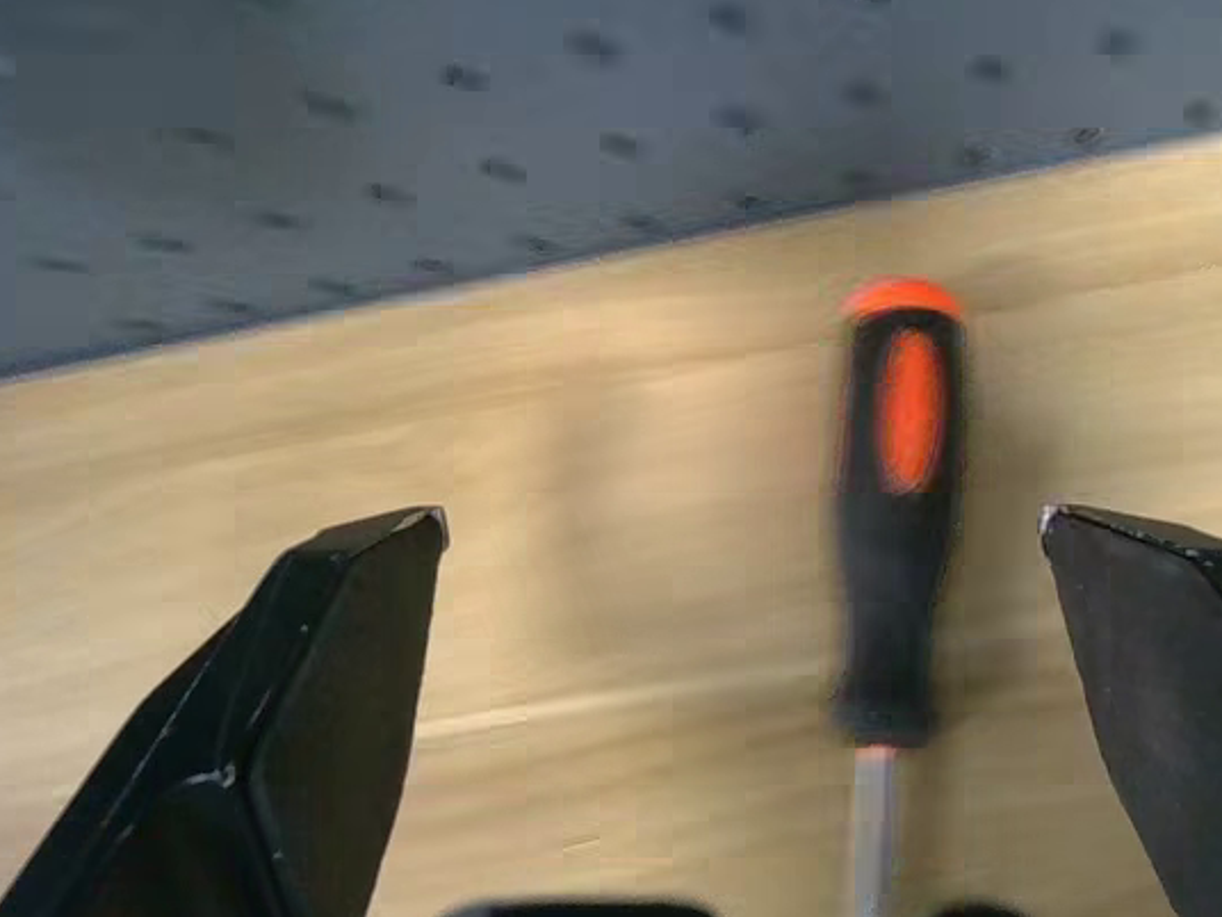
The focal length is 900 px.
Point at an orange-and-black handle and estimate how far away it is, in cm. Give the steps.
Location: (897, 473)
Endpoints: (884, 743), (909, 281)
Size in pixels = sqrt((909 - 884)^2 + (743 - 281)^2) = 463 px
True size ≈ 8.5 cm
Distance = focal length * true size / size in pixels = 900 * 8.5 / 463 = 16.5 cm
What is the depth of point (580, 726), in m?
0.179
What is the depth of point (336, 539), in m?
0.084
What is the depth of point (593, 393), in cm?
20.3
